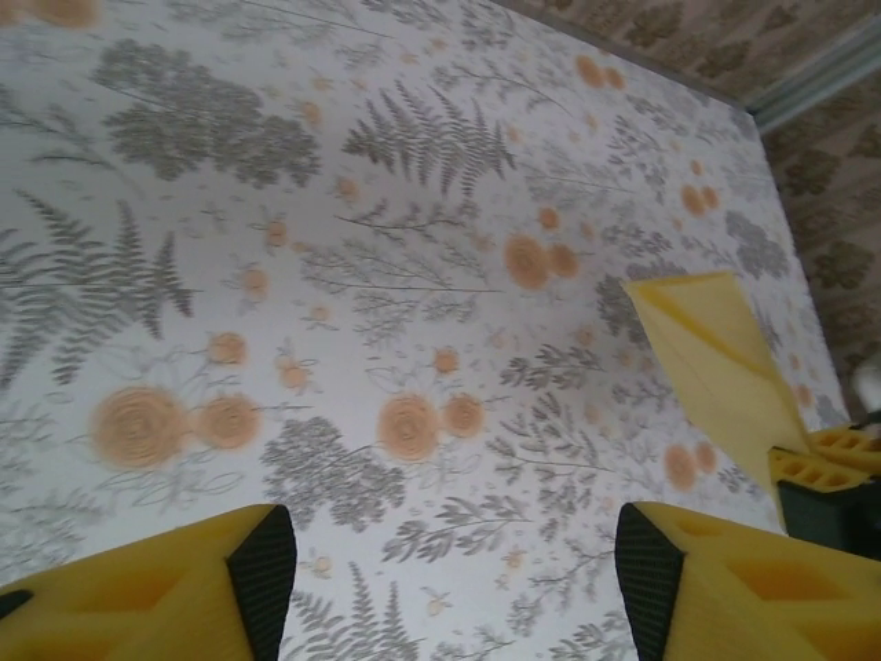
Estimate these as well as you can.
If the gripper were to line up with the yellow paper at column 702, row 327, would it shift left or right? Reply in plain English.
Relative to the end effector, the yellow paper at column 702, row 327 falls on the right.
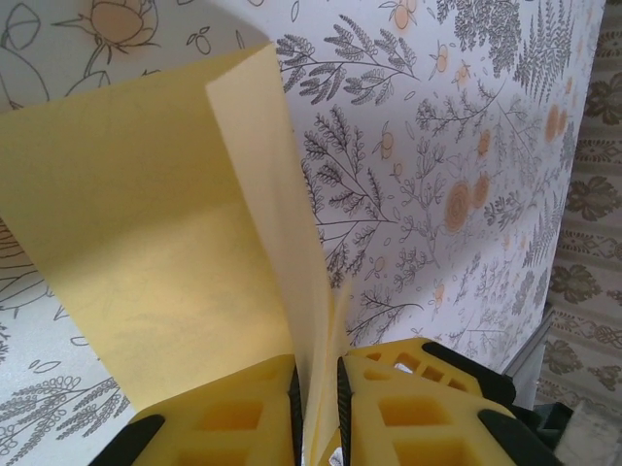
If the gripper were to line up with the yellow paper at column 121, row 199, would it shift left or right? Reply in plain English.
Relative to the end effector, the yellow paper at column 121, row 199 falls on the left.
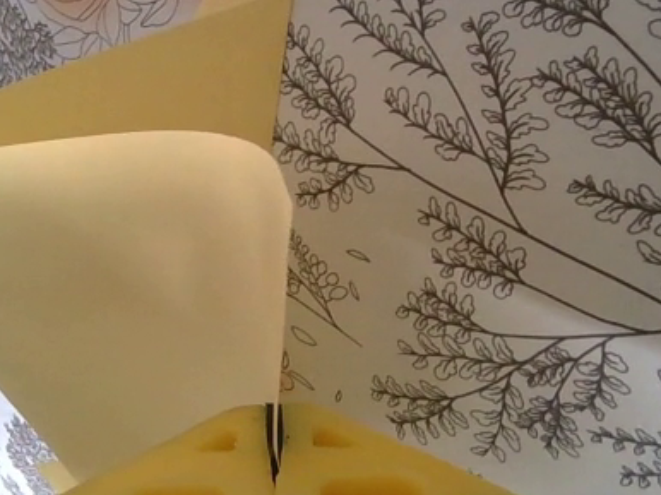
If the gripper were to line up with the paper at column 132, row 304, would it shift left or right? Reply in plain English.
Relative to the end effector, the paper at column 132, row 304 falls on the left.
